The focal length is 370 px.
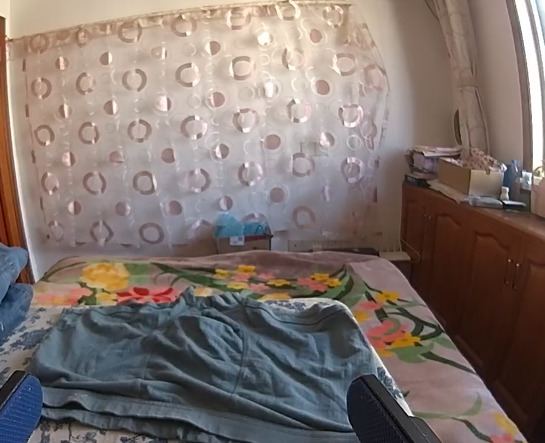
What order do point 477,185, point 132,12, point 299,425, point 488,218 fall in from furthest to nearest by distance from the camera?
1. point 132,12
2. point 477,185
3. point 488,218
4. point 299,425

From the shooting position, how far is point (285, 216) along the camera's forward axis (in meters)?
2.267

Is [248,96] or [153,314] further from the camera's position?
[248,96]

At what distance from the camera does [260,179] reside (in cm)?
222.5

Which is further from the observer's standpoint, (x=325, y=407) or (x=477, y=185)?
(x=477, y=185)

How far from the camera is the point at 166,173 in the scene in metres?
2.147

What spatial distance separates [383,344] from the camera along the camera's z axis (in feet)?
3.023

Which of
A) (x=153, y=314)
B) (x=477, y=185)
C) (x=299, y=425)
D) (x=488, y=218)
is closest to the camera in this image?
(x=299, y=425)

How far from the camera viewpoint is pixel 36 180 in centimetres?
205.5

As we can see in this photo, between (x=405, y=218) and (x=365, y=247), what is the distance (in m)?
0.322

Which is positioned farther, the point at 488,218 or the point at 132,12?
the point at 132,12

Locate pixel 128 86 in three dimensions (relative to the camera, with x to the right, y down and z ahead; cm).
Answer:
(-82.3, -83.5, 201.2)

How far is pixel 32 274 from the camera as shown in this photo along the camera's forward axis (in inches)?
82.75

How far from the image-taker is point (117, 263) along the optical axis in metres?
1.433

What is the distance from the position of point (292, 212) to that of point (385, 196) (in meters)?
0.614

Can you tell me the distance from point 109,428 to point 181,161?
6.511 feet

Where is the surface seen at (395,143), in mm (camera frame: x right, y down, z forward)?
(792, -500, 2234)

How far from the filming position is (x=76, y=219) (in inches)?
84.33

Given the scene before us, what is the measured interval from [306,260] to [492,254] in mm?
825

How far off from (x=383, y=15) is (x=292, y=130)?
1.030 metres

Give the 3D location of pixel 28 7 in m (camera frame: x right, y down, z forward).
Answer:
(-1.536, -1.561, 1.827)

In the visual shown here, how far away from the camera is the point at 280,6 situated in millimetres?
1996

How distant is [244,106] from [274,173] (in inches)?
17.27
